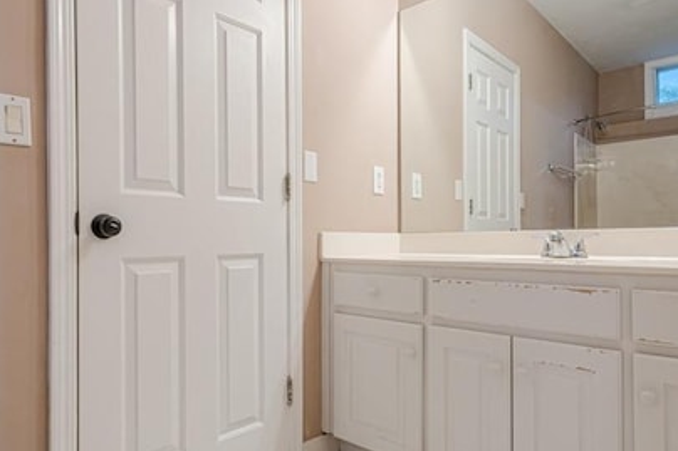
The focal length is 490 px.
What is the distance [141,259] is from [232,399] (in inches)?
21.9

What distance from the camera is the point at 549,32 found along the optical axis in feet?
6.32

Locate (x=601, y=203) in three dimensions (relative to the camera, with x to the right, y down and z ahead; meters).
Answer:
(0.92, -0.07, 1.73)

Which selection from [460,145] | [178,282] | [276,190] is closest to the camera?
[178,282]

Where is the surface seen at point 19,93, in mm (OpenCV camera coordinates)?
(-750, -309, 1161)

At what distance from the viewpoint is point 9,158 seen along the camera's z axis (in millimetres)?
1142

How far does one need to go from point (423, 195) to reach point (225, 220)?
3.34 feet

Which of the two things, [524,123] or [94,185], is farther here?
[524,123]

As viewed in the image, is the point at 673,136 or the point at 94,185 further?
the point at 673,136

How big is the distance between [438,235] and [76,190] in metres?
1.45

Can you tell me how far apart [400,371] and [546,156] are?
3.19ft

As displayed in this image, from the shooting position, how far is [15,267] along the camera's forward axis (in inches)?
45.0

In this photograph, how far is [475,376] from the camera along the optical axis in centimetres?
145

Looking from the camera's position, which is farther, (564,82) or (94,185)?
(564,82)

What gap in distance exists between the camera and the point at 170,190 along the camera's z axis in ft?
4.72

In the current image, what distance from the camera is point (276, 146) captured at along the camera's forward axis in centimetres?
175

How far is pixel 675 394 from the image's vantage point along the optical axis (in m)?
1.12

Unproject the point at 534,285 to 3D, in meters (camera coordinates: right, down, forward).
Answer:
(0.54, 0.17, 1.36)

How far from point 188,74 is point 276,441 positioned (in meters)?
1.25

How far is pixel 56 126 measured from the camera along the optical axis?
1.20m

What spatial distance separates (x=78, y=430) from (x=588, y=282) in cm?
135

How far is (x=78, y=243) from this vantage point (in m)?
1.23

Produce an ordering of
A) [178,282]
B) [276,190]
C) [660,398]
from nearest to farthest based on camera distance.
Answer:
[660,398] → [178,282] → [276,190]
